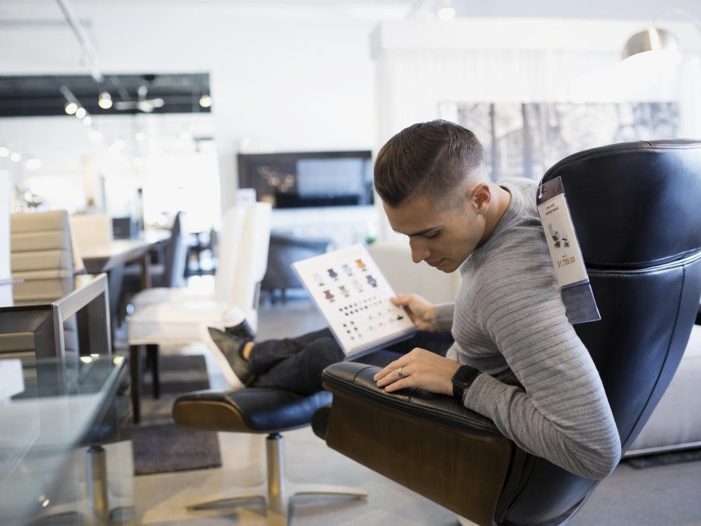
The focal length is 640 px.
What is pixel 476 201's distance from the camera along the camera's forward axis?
111 centimetres

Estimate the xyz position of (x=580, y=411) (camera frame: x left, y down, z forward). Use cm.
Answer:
(-35, 22, 98)

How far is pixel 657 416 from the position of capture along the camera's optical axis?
2163 millimetres

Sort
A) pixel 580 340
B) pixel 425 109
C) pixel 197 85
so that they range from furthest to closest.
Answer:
pixel 197 85, pixel 425 109, pixel 580 340

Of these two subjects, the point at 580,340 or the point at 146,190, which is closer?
the point at 580,340

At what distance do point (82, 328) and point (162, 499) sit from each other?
1.15m

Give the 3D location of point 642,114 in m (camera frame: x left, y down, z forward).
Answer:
(-2.66, -1.36, 5.94)

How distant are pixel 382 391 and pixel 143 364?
280 centimetres

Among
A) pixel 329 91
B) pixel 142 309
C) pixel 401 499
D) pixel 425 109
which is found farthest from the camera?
pixel 329 91

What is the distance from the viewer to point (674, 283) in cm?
107

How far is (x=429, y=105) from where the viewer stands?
5.32 metres

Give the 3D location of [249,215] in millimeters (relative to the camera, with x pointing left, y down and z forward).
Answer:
(426, -199, 2695)

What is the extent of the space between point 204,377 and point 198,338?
39.1 inches

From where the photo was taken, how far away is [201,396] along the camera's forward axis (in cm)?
178

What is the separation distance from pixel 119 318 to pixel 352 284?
3.46 metres

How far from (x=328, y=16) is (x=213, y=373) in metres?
6.09

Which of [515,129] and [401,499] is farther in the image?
[515,129]

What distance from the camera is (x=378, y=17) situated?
8544 millimetres

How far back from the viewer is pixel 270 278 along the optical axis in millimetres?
6286

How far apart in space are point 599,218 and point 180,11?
8.09 meters

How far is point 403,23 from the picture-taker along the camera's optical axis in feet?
16.8

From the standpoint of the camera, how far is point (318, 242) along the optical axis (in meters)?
6.38
